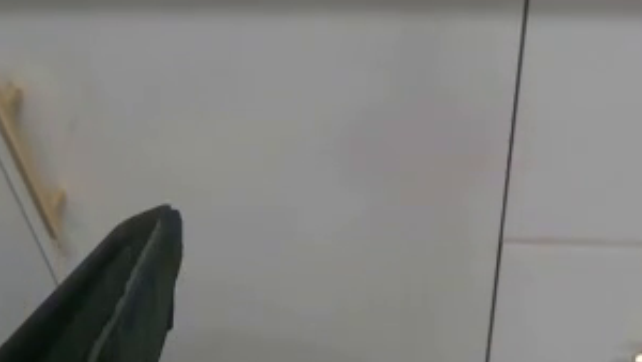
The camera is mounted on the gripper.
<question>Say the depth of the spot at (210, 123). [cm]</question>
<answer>51.3 cm</answer>
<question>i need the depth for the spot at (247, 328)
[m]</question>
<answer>0.663 m</answer>
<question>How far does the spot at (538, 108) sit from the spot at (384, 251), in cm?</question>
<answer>17.8 cm</answer>
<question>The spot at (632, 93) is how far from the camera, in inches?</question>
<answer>17.8 in</answer>
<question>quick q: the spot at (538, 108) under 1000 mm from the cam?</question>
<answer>yes</answer>
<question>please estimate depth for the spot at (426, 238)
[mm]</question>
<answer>559 mm</answer>
